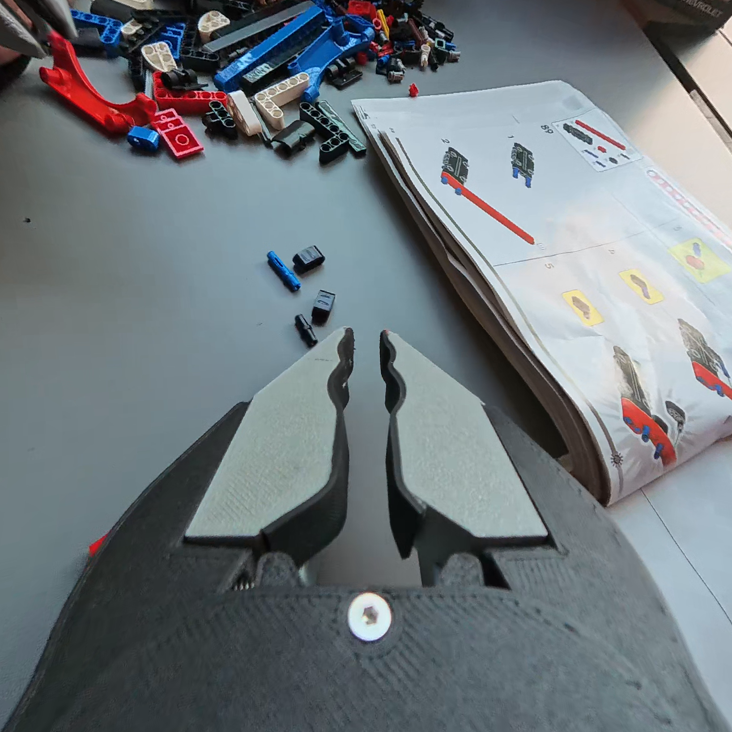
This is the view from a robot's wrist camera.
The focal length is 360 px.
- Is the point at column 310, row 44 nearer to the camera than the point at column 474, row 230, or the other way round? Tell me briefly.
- Should be the point at column 474, row 230.
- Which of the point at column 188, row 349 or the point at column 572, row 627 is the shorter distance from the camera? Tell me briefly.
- The point at column 572, row 627.
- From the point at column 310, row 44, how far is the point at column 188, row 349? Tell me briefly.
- approx 23.5 cm
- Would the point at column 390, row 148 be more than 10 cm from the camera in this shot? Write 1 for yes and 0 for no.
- 1
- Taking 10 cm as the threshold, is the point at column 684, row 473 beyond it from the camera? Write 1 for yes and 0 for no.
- 1
